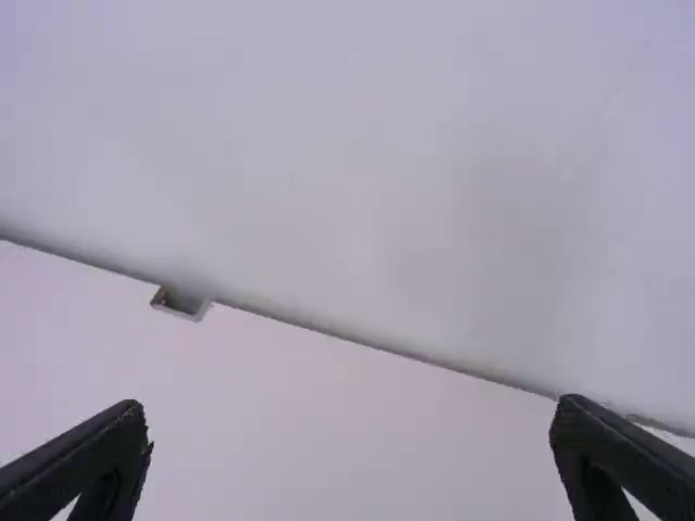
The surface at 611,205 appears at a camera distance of 33.4 cm.
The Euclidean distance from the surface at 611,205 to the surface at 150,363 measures 46.2 cm.
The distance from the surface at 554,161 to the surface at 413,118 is 11.1 cm.
